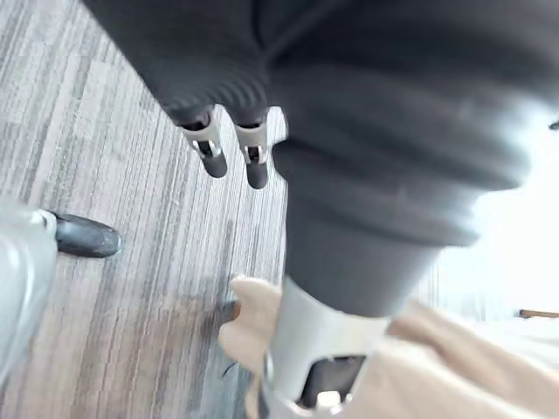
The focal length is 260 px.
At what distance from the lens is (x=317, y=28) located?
1.79 inches

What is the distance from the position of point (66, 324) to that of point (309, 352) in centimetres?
55.3

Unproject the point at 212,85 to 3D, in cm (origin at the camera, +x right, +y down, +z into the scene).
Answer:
(-2.1, -3.8, 7.6)

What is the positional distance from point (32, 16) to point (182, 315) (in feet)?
2.074

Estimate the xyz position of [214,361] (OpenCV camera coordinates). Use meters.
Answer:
(-0.150, 0.298, 0.545)

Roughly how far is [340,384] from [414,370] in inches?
6.50

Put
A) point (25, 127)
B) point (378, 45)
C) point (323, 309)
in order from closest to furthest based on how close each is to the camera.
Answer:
point (378, 45)
point (323, 309)
point (25, 127)

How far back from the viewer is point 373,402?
0.206 m

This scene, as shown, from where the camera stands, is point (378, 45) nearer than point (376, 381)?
Yes

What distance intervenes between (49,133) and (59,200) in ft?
0.402

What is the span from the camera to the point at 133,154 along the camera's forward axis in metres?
0.522

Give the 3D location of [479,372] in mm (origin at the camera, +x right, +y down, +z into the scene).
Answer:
(148, 119, 202)

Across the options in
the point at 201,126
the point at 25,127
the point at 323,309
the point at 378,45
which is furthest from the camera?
the point at 25,127

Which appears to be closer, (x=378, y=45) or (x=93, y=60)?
(x=378, y=45)

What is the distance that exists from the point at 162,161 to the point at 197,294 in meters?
0.287

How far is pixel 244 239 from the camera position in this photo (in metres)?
0.610

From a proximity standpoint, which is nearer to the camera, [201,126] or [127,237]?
[201,126]

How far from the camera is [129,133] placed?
523 mm

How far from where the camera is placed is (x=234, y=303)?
0.580 metres

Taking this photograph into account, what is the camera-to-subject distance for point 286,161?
0.057m

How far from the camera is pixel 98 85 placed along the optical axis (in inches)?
19.99

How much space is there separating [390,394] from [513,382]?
86 millimetres

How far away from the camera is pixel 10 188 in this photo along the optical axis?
43.1 cm
